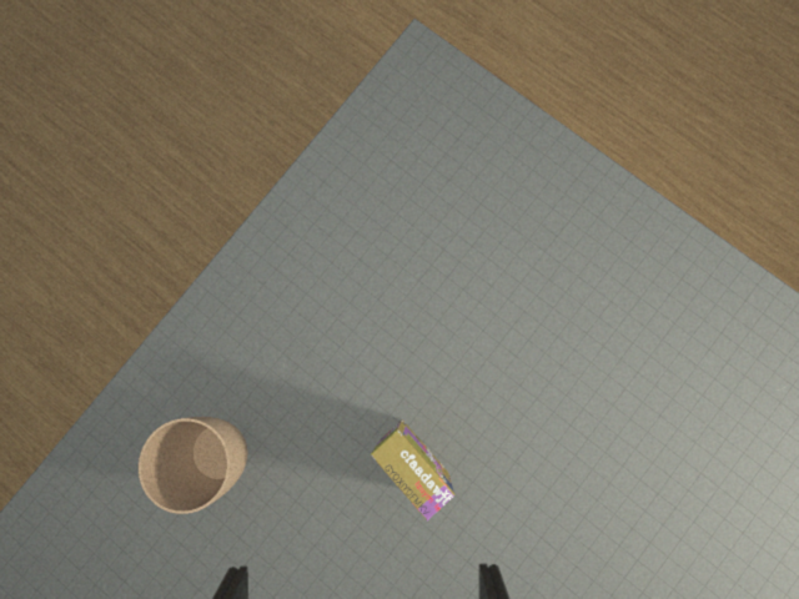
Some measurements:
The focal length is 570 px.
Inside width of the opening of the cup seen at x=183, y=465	7.3 centimetres
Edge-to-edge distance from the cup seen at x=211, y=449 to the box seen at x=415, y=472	11.8 centimetres
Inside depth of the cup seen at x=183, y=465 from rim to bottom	8.3 centimetres
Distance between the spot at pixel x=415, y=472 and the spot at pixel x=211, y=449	22.3 centimetres
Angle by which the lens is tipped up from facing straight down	8 degrees
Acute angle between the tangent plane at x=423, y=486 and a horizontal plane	0 degrees
